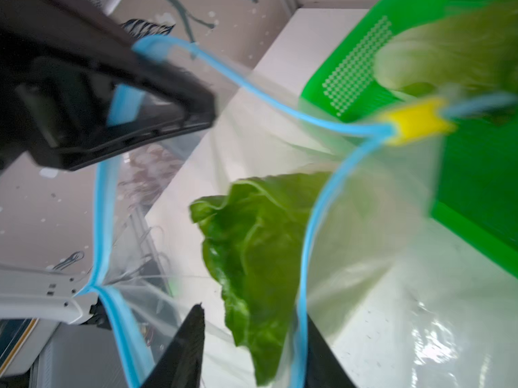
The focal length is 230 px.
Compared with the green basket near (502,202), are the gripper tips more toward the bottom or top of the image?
Bottom.
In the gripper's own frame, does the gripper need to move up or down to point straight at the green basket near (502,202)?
Down.
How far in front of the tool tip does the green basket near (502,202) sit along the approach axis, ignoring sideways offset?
0.161 metres.
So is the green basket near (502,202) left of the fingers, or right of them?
Right.
